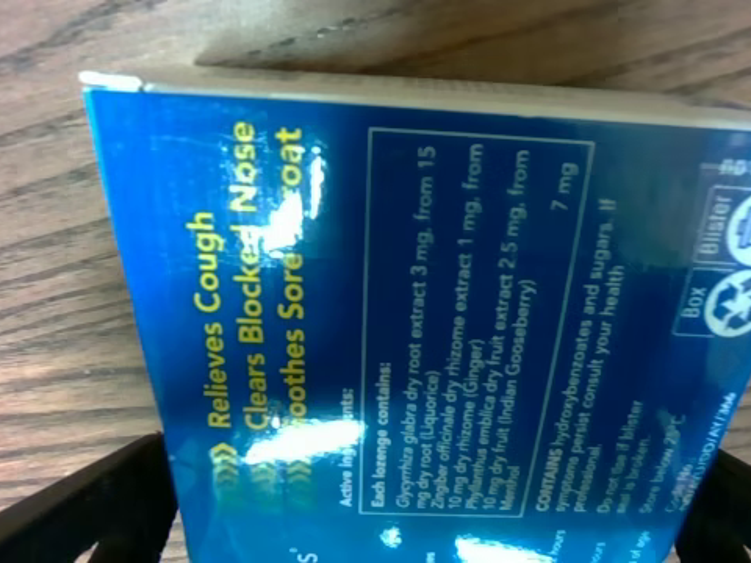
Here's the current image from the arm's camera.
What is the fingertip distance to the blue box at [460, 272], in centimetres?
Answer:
5.1
